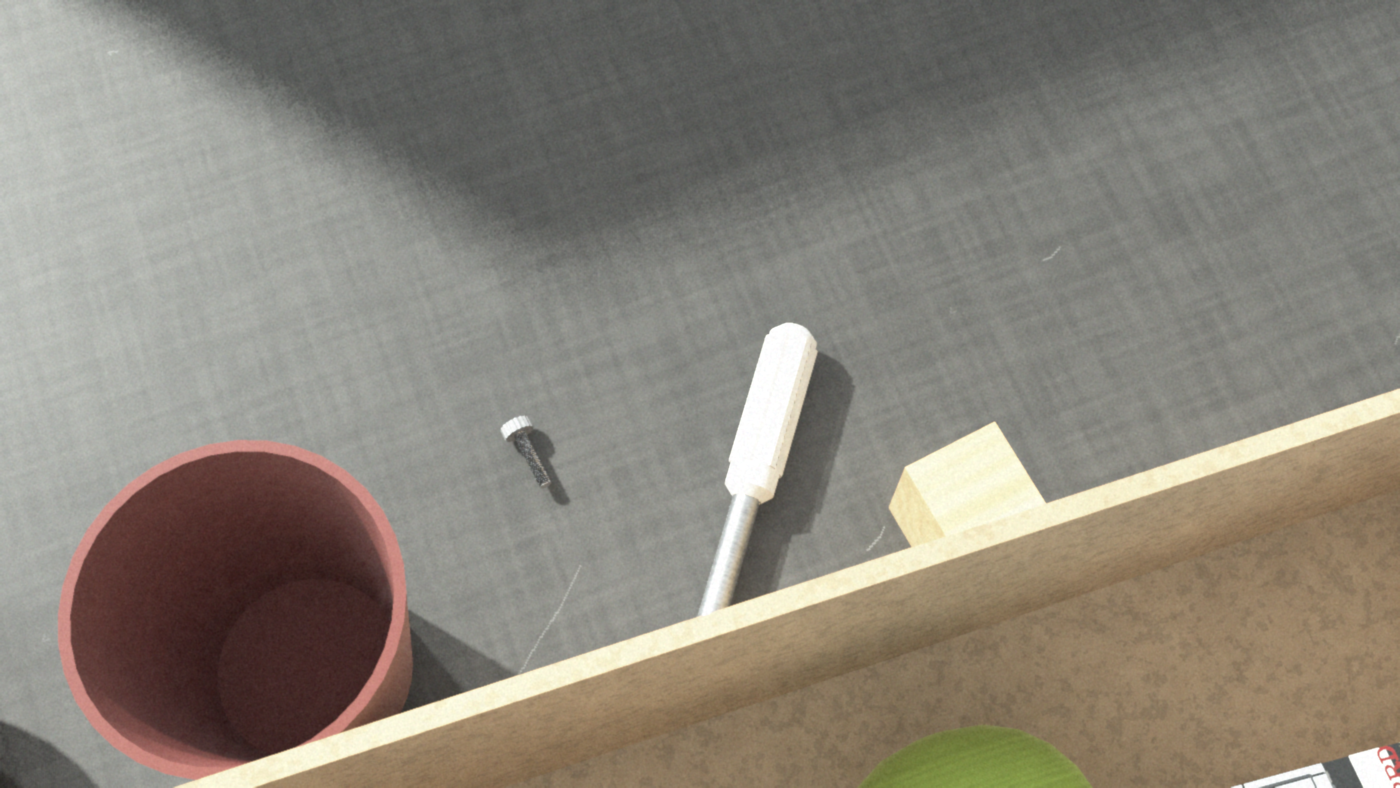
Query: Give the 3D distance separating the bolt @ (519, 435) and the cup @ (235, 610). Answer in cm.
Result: about 10 centimetres
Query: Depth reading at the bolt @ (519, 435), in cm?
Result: about 49 centimetres
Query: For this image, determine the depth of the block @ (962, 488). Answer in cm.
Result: about 45 centimetres
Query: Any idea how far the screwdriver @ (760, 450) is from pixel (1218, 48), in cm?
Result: about 22 centimetres
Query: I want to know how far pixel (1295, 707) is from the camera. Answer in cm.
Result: about 47 centimetres
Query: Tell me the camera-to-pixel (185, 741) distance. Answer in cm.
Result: about 41 centimetres
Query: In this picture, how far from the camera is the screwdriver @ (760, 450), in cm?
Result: about 48 centimetres
